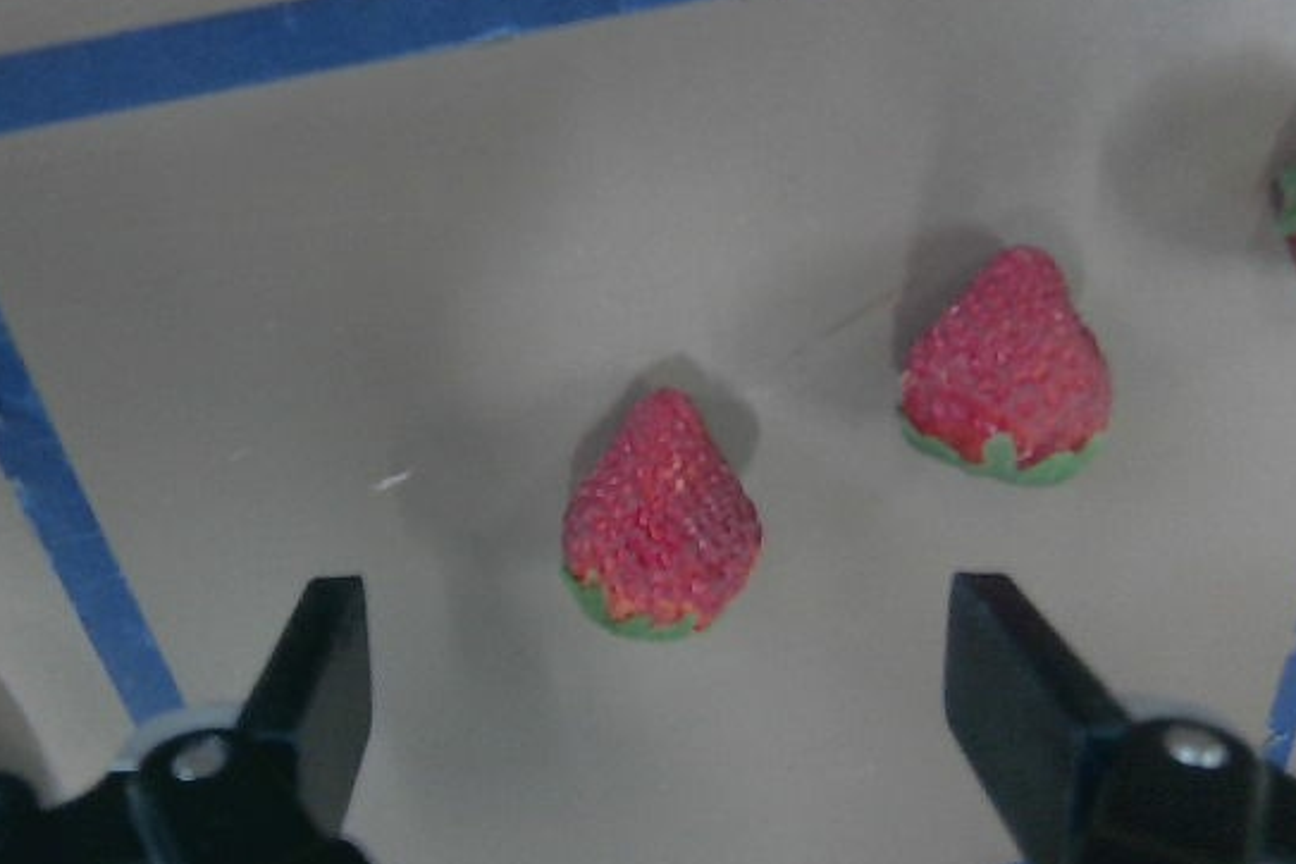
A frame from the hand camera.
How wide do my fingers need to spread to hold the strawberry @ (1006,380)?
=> 2.9 cm
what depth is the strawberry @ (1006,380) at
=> 16.3 cm
